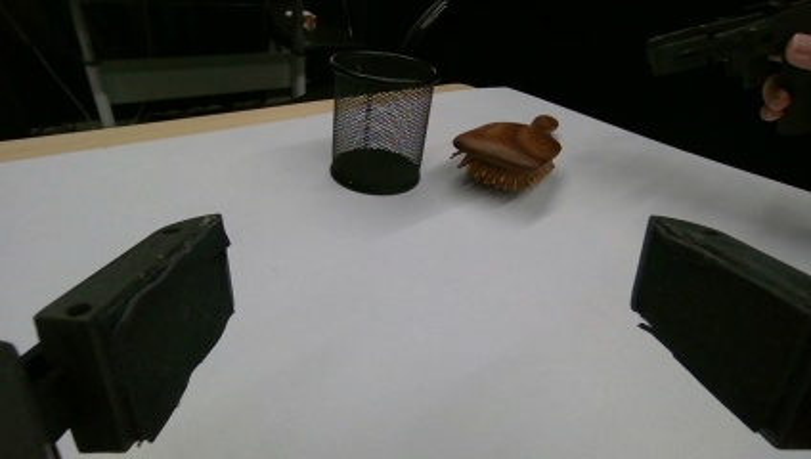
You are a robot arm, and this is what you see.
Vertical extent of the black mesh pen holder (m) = 0.097
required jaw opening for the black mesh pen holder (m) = 0.077
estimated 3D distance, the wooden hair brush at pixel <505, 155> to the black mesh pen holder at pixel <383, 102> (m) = 0.110
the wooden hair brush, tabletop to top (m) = 0.051
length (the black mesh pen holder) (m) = 0.127
